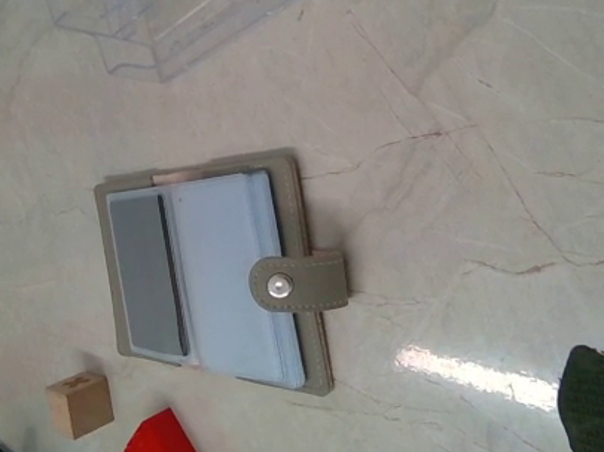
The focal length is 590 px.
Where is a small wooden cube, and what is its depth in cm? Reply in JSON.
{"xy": [79, 399], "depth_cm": 37.1}
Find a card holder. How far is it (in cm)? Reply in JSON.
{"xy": [301, 283], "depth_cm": 22.6}
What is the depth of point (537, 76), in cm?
17.7
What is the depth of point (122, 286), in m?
0.342
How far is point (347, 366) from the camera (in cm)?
24.2
